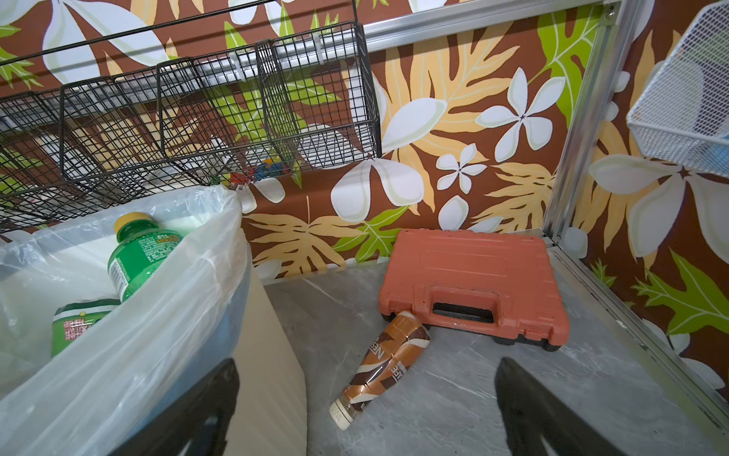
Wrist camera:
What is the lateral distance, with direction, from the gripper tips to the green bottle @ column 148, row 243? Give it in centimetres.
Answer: 17.6 centimetres left
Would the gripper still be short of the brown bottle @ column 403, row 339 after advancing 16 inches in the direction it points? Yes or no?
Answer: no
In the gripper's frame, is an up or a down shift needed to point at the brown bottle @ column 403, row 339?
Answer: down
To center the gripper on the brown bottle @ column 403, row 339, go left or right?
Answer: right
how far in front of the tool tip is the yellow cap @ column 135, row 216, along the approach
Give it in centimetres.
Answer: 16.7 centimetres
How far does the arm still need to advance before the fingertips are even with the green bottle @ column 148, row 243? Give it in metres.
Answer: 0.123 metres
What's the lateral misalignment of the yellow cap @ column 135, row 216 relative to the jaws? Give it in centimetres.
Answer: 22.0 centimetres left
